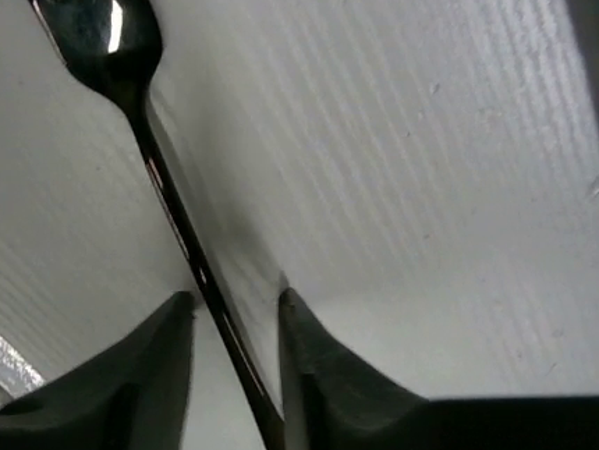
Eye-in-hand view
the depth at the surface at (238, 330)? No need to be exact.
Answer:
Approx. 15cm
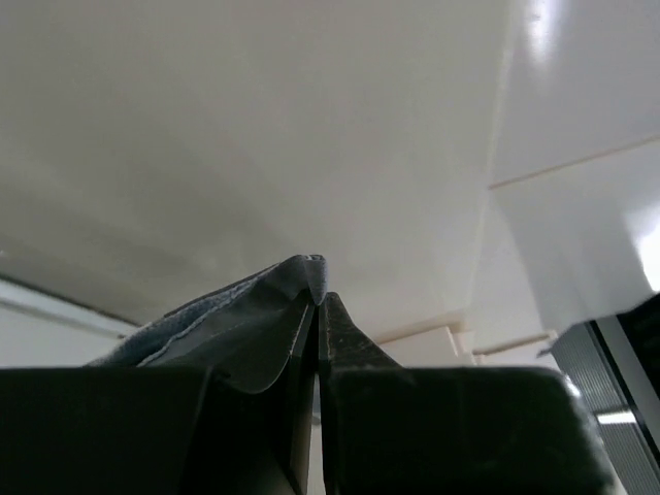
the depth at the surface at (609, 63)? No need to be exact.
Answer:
Approx. 38cm
